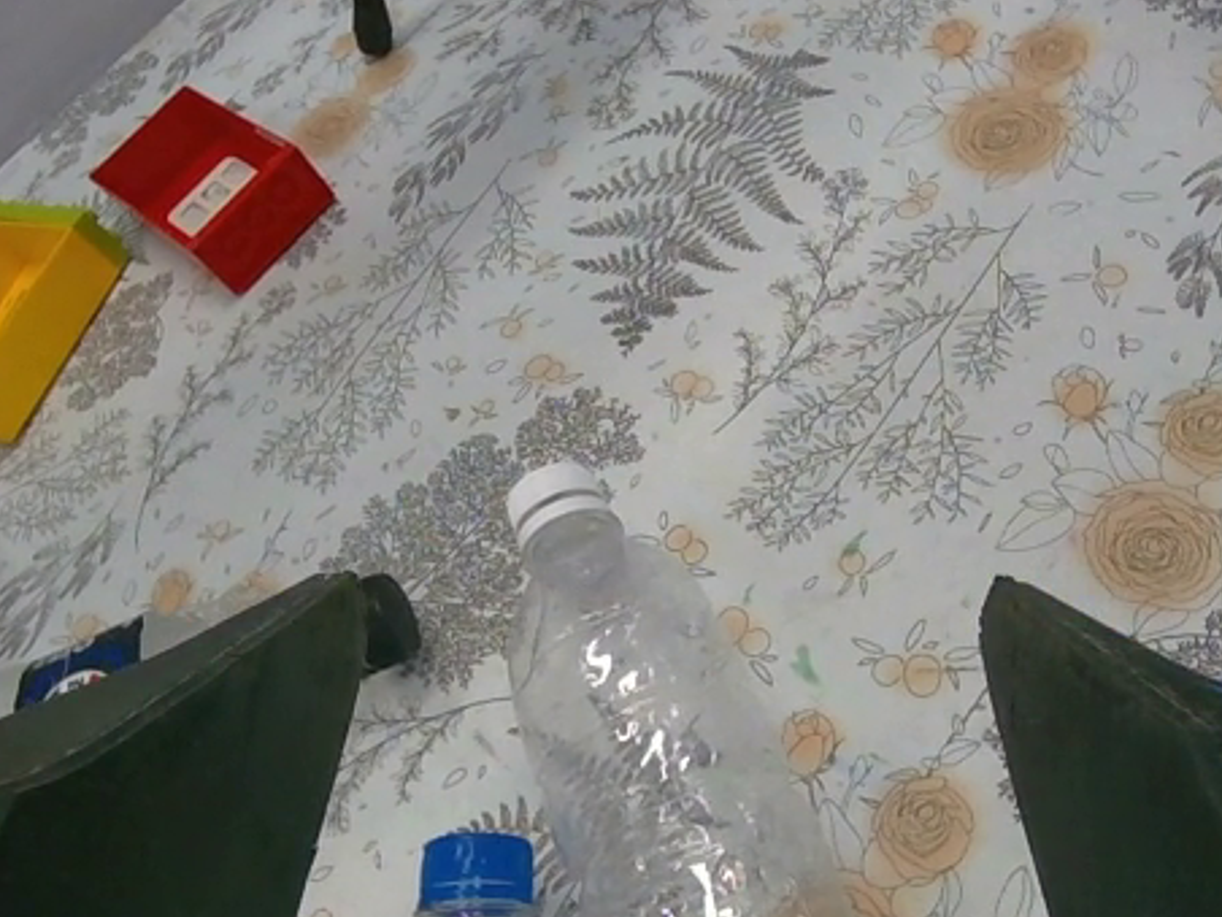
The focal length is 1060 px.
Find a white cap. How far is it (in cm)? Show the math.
Pixel: (558, 490)
Edge pixels: (510, 515), (595, 479)
Size in pixels = √((595 - 510)² + (515 - 479)²) = 92 px
True size ≈ 2.8 cm
Depth = focal length × true size / size in pixels = 1060 × 2.8 / 92 = 32.3 cm
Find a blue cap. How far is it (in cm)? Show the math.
Pixel: (474, 864)
Edge pixels: (420, 871), (533, 871)
Size in pixels = 533 - 420 = 113 px
True size ≈ 3.0 cm
Depth = focal length × true size / size in pixels = 1060 × 3.0 / 113 = 28.1 cm
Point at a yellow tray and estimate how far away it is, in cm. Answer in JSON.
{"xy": [41, 282], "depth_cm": 46.4}
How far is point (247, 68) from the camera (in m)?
0.55
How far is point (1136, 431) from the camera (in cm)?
32.6
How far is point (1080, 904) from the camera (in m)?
0.11
